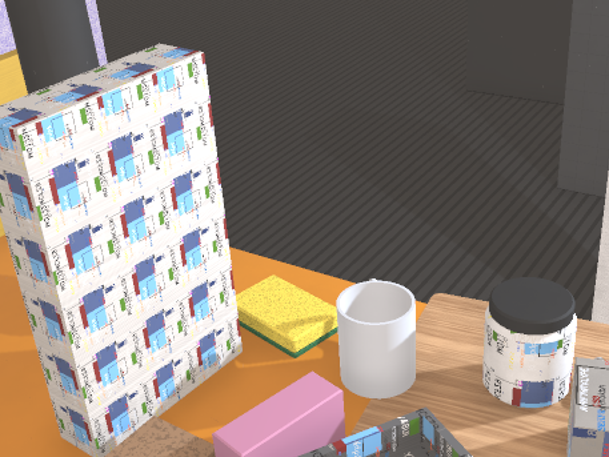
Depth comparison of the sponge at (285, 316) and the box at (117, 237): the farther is the sponge.
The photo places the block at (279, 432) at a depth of 27.4 inches.
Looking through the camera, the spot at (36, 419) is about 32.0 inches away.
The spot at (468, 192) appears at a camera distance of 112.8 inches.
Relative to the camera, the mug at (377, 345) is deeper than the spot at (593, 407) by 4.3 inches.
